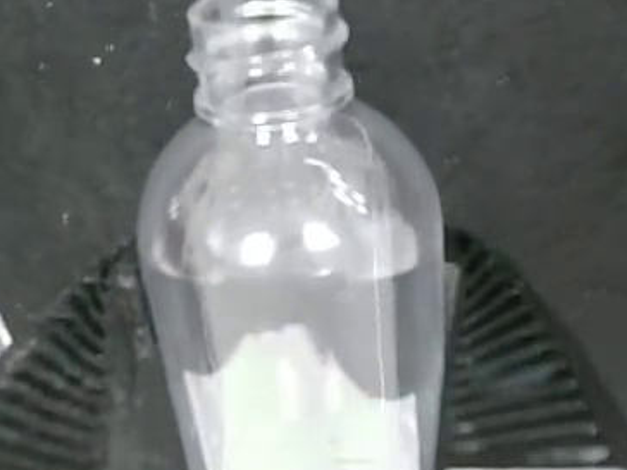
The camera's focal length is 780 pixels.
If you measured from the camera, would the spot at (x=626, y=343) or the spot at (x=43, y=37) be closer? the spot at (x=43, y=37)
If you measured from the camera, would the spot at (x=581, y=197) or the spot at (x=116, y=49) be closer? the spot at (x=116, y=49)
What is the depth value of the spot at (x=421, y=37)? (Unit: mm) about 141 mm
